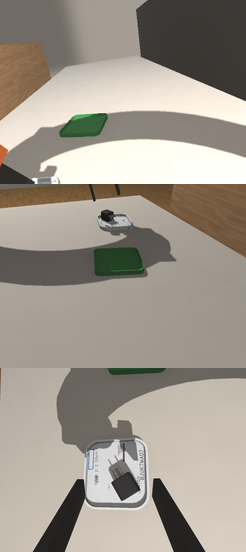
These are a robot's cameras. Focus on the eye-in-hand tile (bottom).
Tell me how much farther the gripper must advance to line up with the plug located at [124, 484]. Still 39 millimeters.
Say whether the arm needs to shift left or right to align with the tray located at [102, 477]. From what I can see, left.
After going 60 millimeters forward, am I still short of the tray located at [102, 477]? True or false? True.
